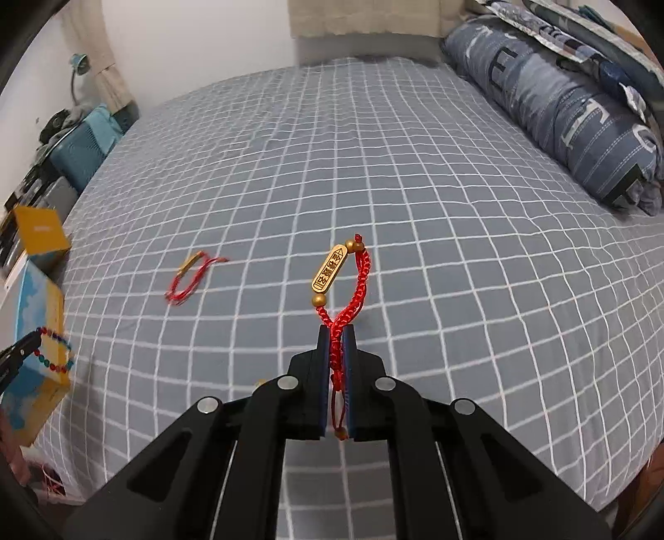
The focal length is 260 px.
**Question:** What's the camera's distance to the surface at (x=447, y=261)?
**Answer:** The camera is 0.271 m from the surface at (x=447, y=261).

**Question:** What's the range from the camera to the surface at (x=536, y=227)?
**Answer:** 0.291 m.

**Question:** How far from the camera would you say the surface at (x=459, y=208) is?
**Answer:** I'd say 0.325 m.

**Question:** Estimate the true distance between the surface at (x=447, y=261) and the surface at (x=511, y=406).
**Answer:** roughly 0.172 m

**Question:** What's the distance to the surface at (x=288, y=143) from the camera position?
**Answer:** Estimated at 0.484 m.

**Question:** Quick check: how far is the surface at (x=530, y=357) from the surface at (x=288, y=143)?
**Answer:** Roughly 0.548 m in a straight line.

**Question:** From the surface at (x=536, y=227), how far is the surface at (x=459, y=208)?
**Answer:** Best guess: 0.129 m.

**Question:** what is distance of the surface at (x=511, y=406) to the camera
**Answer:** I'd estimate 0.173 m.

